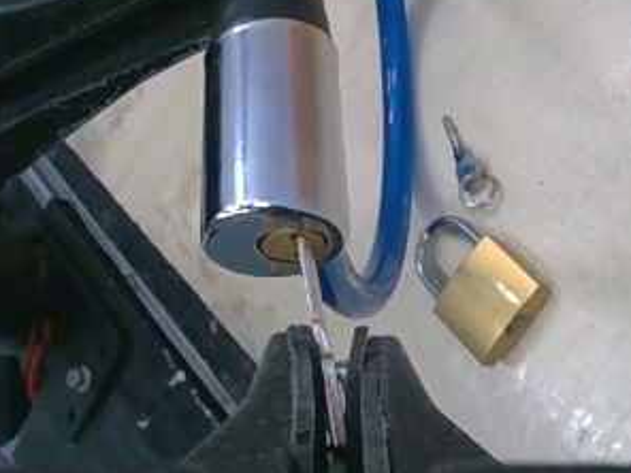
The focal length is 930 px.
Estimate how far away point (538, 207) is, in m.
0.34
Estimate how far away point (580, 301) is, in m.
0.32
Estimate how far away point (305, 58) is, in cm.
16.3
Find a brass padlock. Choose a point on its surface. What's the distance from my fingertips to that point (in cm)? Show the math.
Where the fingertips would meet: at (343, 316), depth ≈ 14.8 cm
Brass padlock: at (493, 295), depth ≈ 33.3 cm
Ahead = object depth − fingertip depth = 33.3 − 14.8 = 18.5 cm
Right of the fingertips ≈ 5.1 cm
Down from the fingertips ≈ 2.5 cm
Total distance = √(ahead² + right² + down²) = √(18.5² + 5.1² + 2.5²) = 19.4 cm
